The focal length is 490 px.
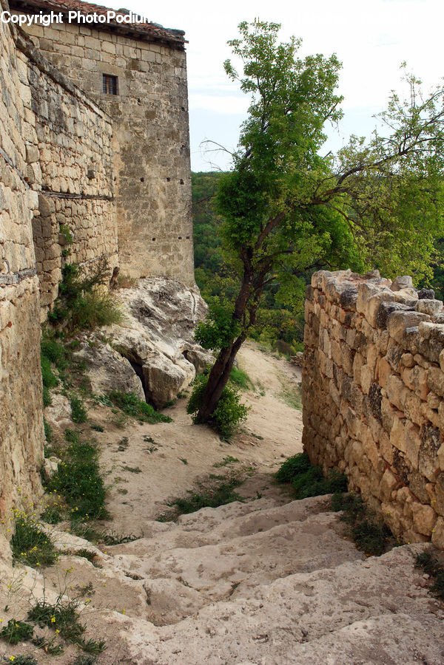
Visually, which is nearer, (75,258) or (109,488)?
(109,488)

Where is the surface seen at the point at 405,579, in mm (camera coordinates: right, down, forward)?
(1080, 1454, 2900)

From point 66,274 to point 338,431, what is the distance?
5.82 metres

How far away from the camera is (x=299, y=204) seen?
9.38 meters

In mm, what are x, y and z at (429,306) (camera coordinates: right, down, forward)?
(1658, -210, 3943)

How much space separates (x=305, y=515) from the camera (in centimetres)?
468

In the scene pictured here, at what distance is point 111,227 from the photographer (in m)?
12.8

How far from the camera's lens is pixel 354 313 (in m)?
4.98

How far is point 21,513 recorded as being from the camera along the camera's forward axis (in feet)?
12.4

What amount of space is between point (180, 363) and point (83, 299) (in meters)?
3.40

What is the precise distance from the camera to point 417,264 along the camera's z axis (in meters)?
9.43

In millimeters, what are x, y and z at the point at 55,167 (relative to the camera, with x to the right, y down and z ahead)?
(-2918, -2892, 8633)

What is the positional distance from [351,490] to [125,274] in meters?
10.4

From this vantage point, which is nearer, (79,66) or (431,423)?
(431,423)

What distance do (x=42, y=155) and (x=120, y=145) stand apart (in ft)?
18.6

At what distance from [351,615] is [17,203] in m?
4.20

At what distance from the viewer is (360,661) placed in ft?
7.37

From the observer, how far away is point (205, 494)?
694 cm

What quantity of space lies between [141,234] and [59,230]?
17.9 ft

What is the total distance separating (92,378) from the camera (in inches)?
351

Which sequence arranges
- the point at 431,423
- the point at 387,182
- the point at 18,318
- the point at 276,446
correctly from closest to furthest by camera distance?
1. the point at 431,423
2. the point at 18,318
3. the point at 387,182
4. the point at 276,446

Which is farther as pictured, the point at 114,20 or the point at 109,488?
the point at 114,20

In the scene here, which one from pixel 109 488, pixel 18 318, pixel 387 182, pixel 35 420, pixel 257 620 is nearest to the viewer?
pixel 257 620
